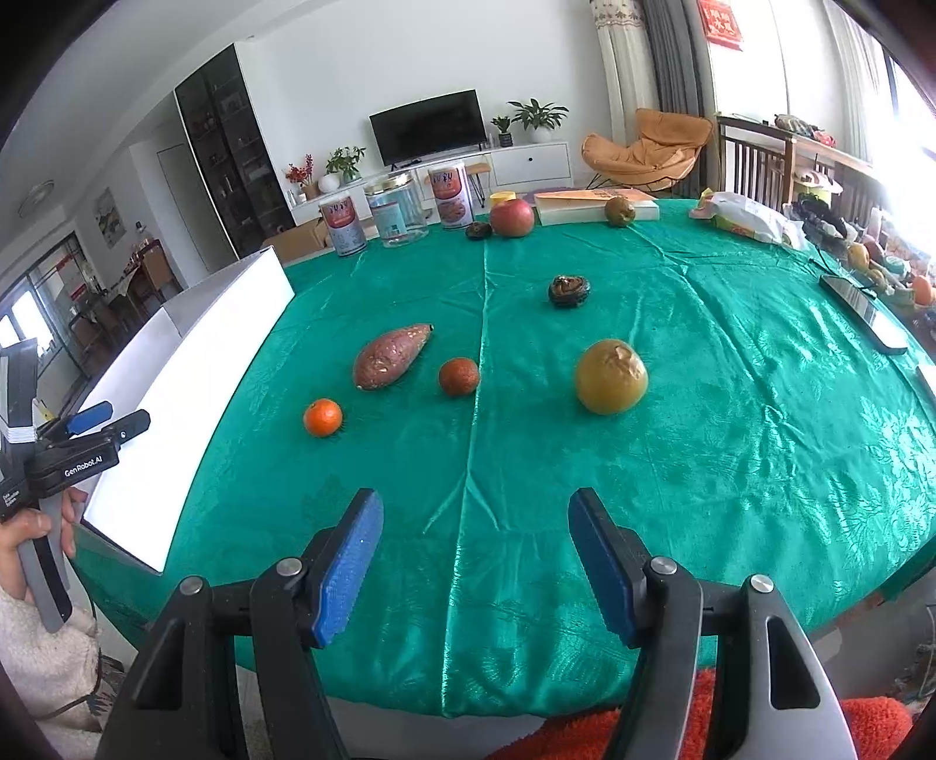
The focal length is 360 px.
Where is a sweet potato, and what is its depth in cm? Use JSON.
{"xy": [392, 357], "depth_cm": 29.8}
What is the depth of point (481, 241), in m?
0.523
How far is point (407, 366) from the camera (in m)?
0.315
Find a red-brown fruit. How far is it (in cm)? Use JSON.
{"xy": [460, 376], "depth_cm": 27.1}
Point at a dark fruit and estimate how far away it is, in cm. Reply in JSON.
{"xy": [569, 290], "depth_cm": 33.2}
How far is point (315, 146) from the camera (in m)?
2.275
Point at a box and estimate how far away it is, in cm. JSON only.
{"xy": [193, 375], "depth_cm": 30.8}
